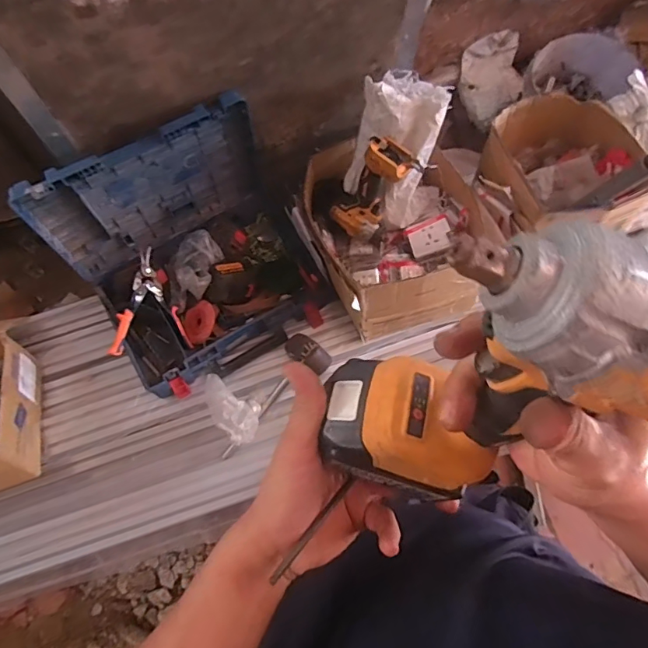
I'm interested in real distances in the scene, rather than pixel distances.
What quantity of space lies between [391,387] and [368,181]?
2.402ft

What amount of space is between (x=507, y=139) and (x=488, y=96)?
24.65 inches

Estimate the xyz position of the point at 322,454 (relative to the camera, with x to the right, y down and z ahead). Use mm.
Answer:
(-1, 89, 338)

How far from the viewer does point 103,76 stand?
79.6 cm

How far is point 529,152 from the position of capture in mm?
1173

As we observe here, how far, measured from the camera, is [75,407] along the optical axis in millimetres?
1123

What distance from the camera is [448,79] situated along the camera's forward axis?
5.706 feet

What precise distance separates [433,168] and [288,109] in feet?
1.089

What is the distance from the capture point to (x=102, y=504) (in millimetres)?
1151

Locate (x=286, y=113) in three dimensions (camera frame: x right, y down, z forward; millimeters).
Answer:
(-80, -446, 1033)

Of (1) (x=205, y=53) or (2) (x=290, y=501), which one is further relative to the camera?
(1) (x=205, y=53)

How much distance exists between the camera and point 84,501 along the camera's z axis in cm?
112.0

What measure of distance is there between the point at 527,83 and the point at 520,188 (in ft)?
2.220

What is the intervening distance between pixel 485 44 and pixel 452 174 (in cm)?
97.1

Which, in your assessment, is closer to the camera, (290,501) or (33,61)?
(290,501)

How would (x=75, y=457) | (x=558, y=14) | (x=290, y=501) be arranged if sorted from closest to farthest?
(x=290, y=501)
(x=75, y=457)
(x=558, y=14)

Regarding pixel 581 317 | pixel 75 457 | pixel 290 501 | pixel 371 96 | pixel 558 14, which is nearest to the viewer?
pixel 581 317

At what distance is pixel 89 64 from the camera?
0.765 meters

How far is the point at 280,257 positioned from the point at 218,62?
0.464 meters

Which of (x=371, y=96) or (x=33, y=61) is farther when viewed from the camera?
(x=371, y=96)

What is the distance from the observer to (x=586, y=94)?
1546 mm

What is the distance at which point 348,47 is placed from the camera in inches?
36.50

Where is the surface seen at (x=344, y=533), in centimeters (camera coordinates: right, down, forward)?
(1.5, 15.6, 36.9)
